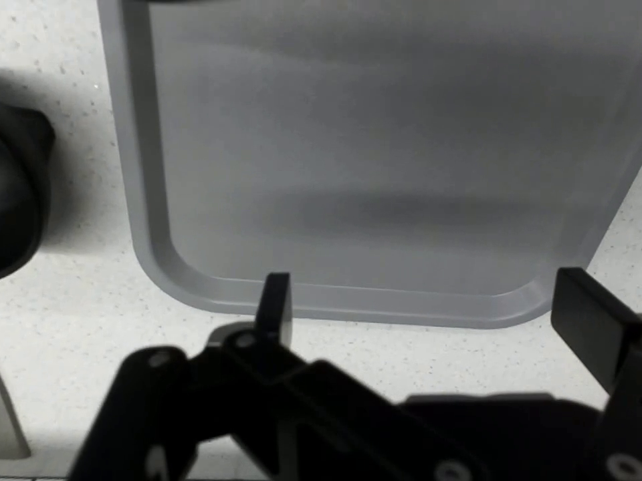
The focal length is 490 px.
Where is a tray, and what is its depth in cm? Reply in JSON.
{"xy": [366, 134], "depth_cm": 29.1}
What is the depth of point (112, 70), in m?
0.254
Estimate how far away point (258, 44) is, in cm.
26.1
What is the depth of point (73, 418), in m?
0.446
